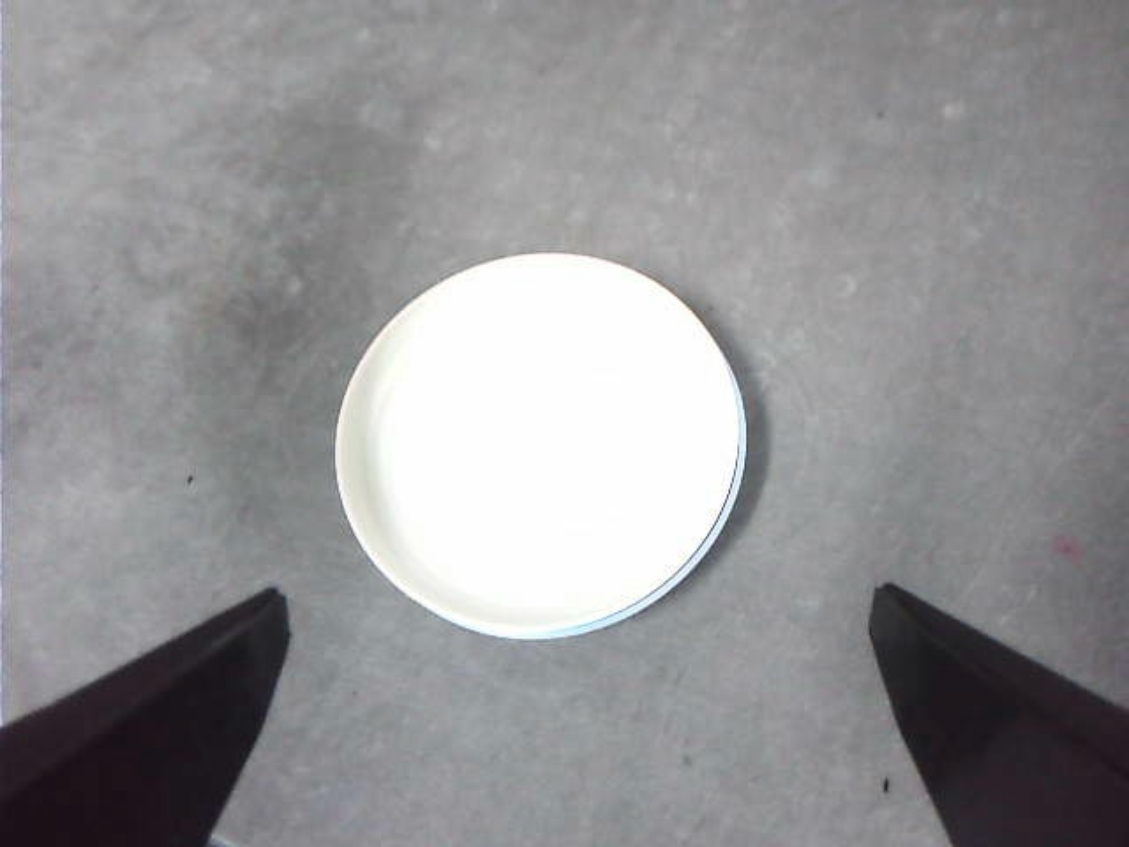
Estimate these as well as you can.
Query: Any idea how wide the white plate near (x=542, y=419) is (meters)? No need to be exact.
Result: It's about 0.20 meters across.
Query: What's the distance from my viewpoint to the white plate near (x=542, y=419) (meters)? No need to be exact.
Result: 0.43 meters, roughly.
